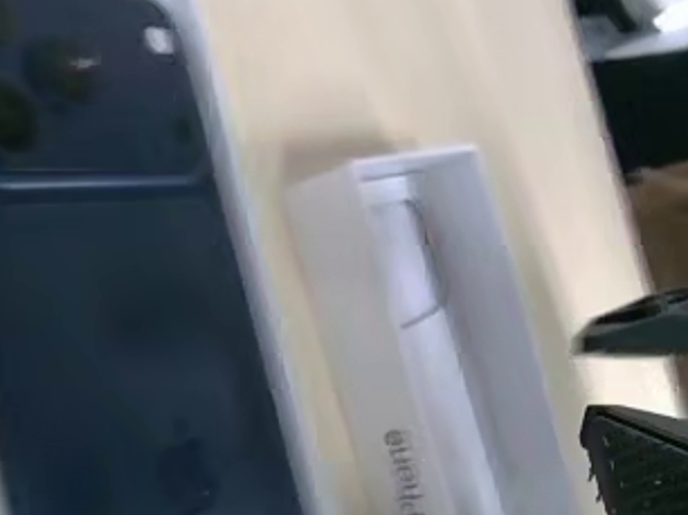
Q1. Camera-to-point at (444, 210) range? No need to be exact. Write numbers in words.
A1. Thirteen inches

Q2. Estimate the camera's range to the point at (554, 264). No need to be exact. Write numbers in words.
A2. Eighteen inches

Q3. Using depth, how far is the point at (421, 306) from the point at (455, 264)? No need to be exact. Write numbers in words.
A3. One inch

